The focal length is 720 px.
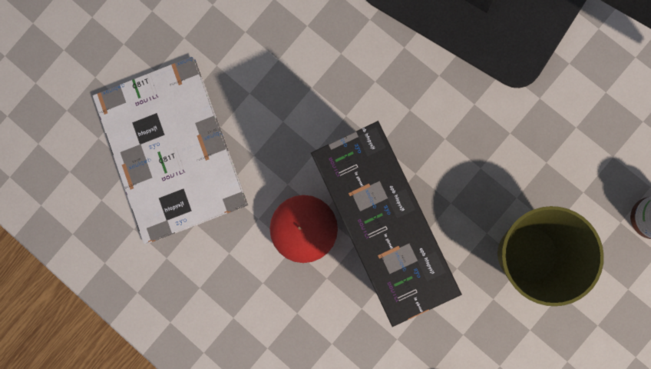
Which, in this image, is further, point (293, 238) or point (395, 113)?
point (395, 113)

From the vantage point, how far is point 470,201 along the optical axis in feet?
2.546

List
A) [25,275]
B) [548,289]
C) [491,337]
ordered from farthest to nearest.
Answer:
1. [25,275]
2. [491,337]
3. [548,289]

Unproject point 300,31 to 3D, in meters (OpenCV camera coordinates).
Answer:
(-0.028, -0.169, 0.805)

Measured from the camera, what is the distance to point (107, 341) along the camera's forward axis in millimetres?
1521

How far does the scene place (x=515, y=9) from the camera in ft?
2.555

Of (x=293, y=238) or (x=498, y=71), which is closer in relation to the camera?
(x=293, y=238)

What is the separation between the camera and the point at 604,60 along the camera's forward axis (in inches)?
30.60

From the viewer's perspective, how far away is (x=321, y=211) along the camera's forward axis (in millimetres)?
732

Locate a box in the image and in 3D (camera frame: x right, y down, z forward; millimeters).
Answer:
(385, 224), at (47, 31, 570)

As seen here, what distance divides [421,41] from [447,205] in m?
0.182

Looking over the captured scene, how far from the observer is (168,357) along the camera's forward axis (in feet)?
2.582

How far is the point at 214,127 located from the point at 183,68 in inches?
2.99

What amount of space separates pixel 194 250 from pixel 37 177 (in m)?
0.198

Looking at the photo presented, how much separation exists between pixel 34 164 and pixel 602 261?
60.7 cm

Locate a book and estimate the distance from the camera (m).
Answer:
(170, 151), 0.791 m

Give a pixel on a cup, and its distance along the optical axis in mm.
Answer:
(552,256), 761 mm

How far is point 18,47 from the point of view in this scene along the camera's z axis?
0.828 meters

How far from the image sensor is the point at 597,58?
0.778m

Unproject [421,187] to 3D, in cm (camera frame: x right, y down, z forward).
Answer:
(10.3, 0.4, 78.1)
